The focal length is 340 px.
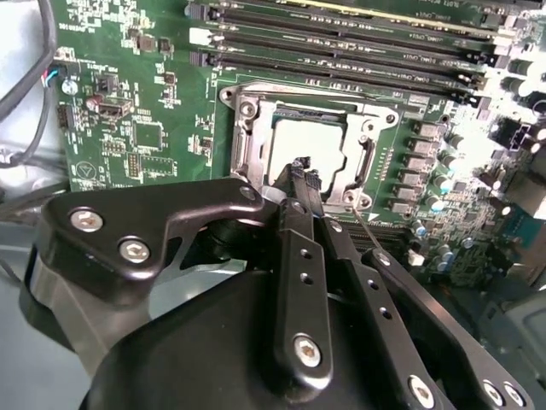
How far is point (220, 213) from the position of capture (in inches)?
3.97

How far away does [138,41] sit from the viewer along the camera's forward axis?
6.88 inches

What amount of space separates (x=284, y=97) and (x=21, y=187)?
193mm

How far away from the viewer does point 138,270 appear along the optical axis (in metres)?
0.07

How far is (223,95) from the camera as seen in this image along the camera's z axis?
0.620 feet

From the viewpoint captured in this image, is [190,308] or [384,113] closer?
[190,308]

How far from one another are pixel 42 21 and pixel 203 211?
0.547ft

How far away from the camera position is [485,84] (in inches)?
6.61

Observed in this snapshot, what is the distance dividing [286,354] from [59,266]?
1.93 inches

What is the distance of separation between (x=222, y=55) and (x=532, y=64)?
16.2 centimetres

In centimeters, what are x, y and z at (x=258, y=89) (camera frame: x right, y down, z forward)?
(-0.7, -6.3, 18.5)

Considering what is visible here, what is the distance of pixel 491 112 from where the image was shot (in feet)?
0.64

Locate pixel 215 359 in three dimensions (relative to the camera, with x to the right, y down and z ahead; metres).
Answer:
(-0.010, 0.029, 0.062)

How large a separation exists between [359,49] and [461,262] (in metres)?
0.17

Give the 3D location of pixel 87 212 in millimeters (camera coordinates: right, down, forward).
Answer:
(-41, 2, 74)

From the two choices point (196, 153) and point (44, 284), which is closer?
point (44, 284)

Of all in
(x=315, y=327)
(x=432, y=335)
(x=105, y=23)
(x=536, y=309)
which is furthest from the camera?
(x=536, y=309)

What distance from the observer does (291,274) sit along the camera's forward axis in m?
0.08

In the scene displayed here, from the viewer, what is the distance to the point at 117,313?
0.07 metres

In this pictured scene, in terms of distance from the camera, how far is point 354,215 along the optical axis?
226 mm

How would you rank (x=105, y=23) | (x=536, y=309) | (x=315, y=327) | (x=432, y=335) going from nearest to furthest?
(x=315, y=327) → (x=432, y=335) → (x=105, y=23) → (x=536, y=309)

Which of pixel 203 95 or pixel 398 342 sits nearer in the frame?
pixel 398 342

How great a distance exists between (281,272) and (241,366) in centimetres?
2.5
